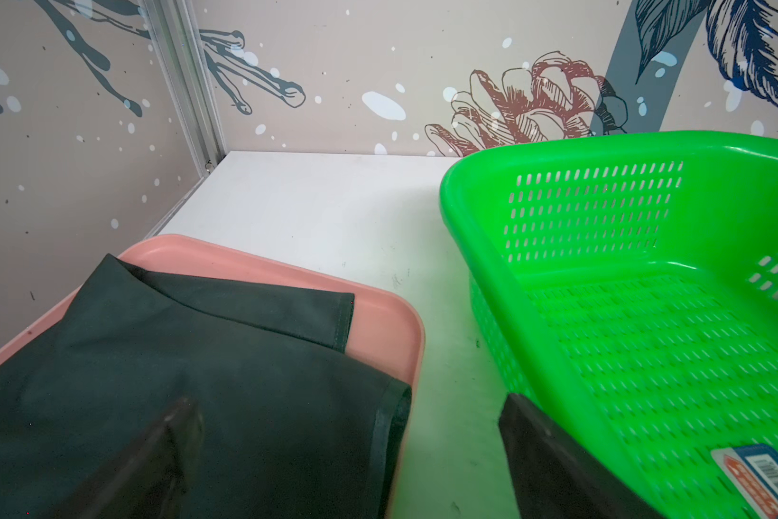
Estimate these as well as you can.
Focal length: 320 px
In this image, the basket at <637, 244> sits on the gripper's right.
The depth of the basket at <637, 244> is 0.26 m.
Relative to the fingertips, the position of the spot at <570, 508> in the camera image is lower.
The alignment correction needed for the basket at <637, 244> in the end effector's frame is 0.23 m to the right and 0.04 m down.
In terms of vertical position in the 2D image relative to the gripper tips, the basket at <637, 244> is further up.
